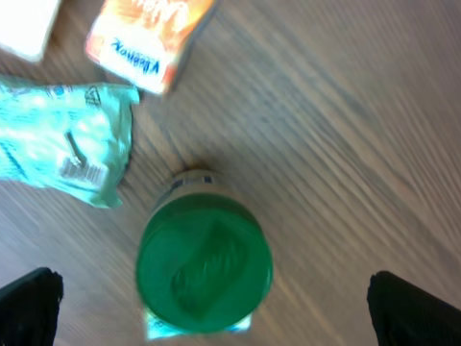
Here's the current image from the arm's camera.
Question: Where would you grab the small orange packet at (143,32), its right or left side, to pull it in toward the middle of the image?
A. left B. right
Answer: B

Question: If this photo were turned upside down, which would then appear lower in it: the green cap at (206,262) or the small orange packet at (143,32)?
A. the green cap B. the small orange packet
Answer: B

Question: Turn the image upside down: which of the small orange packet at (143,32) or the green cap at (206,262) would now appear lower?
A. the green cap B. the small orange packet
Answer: B

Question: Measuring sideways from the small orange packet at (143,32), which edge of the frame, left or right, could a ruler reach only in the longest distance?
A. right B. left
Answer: A

